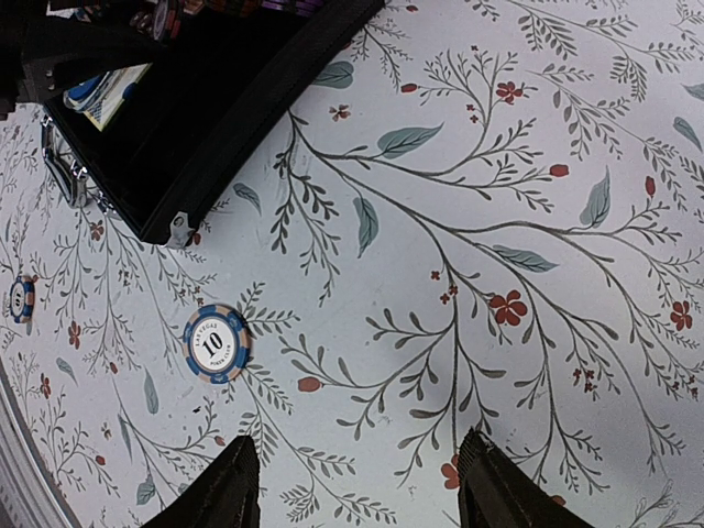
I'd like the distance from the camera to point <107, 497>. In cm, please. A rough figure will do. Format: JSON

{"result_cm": 18}

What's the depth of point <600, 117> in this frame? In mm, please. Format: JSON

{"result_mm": 151}

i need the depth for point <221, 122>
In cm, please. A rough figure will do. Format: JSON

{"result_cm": 16}

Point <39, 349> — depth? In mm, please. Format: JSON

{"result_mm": 215}

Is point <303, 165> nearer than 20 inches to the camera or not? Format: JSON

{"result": true}

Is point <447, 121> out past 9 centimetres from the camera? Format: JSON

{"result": true}

